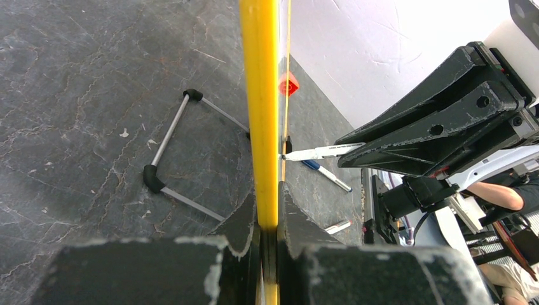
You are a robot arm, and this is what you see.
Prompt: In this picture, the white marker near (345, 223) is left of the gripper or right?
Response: Right for the white marker near (345, 223).

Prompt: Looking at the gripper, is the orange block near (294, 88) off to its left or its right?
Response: Easy: right.

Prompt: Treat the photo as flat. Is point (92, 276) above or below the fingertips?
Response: Point (92, 276) appears below the fingertips in the photo.

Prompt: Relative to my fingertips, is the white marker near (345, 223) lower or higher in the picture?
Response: The white marker near (345, 223) is lower in the picture.

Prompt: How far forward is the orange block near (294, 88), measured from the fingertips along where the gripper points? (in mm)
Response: That'd be 374 millimeters.

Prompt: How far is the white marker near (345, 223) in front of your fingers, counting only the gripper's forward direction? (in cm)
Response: Estimated 11.1 centimeters.

